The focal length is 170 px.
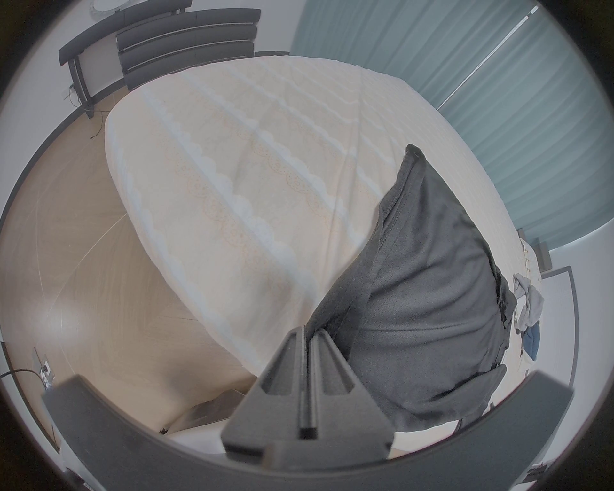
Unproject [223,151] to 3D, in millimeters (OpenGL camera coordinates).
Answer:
(-84, 94, -143)

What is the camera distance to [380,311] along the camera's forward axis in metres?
0.131

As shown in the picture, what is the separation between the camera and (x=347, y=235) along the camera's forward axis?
15.7cm

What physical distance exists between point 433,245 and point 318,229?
5.75 inches

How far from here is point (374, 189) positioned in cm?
19.0

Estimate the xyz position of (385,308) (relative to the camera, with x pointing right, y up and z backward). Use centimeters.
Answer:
(7.0, -5.6, -13.3)

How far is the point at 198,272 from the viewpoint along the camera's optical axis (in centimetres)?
11.3

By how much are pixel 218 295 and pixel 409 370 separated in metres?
0.192

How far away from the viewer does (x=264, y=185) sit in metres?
0.146

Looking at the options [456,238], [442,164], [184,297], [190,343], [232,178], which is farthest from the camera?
[190,343]

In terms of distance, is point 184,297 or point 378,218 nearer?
point 184,297

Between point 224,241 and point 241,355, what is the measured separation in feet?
0.301

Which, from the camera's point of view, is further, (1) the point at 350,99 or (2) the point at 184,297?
(1) the point at 350,99

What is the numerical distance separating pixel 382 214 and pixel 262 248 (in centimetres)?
13.1

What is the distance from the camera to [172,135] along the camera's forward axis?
132mm

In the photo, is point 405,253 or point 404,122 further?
point 404,122

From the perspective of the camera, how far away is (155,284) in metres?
0.403

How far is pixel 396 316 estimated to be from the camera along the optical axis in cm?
13.4

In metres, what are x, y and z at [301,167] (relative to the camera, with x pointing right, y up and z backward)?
(-0.005, 0.082, -0.165)

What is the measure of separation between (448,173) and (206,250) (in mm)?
510

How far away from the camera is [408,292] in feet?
0.472

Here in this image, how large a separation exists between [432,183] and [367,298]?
222mm

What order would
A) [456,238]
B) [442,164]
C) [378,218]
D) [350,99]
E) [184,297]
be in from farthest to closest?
[442,164]
[350,99]
[456,238]
[378,218]
[184,297]
